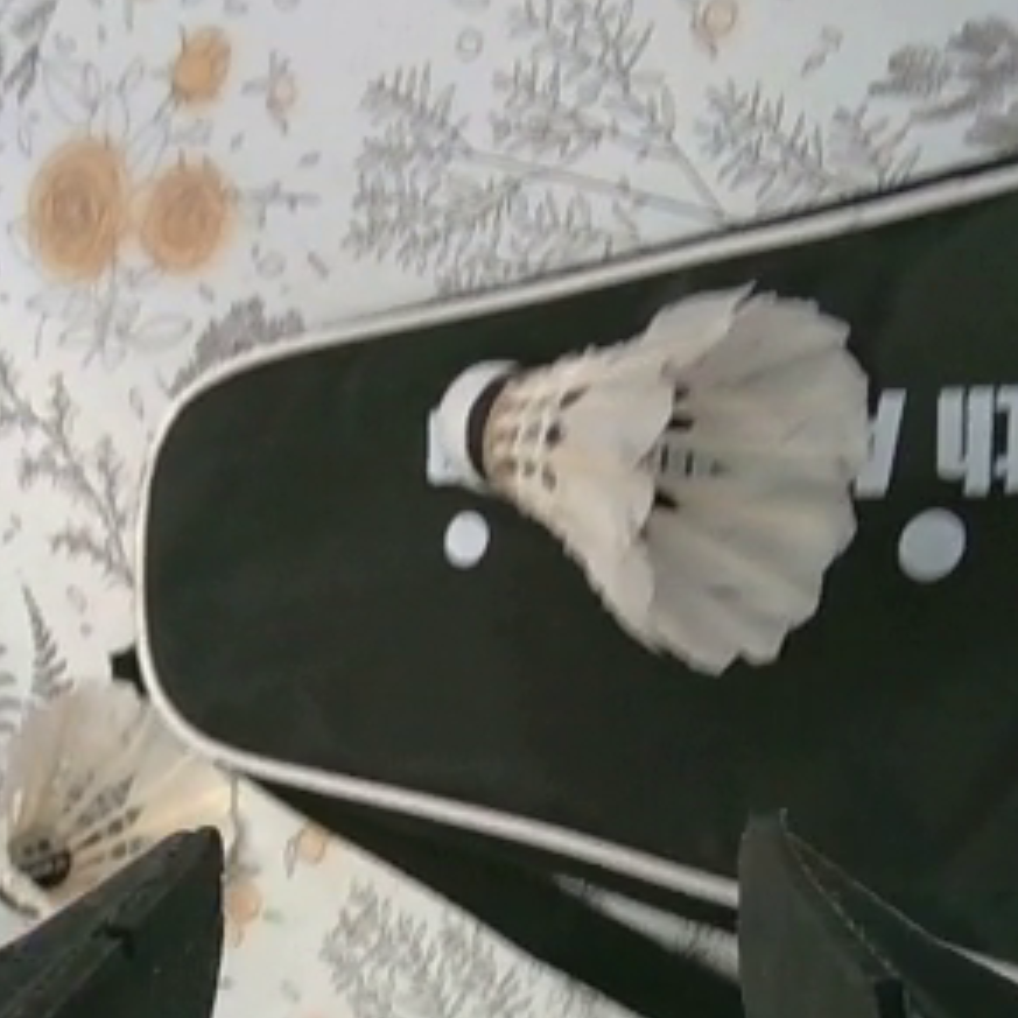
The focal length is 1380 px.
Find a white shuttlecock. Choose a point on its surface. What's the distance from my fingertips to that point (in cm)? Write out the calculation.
Where the fingertips would meet: at (478, 860), depth: about 14.9 cm
White shuttlecock: at (578, 442), depth: about 24.5 cm
Forward = object depth - fingertip depth = 24.5 - 14.9 = 9.6 cm
Right of the fingertips: about 1.7 cm
Down from the fingertips: about -6.2 cm
Straight-line distance = sqrt(forward^2 + right^2 + down^2) = sqrt(9.6^2 + 1.7^2 + (-6.2)^2) = 11.6 cm
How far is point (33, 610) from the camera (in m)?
0.404
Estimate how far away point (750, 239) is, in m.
0.275
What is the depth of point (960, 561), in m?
0.255
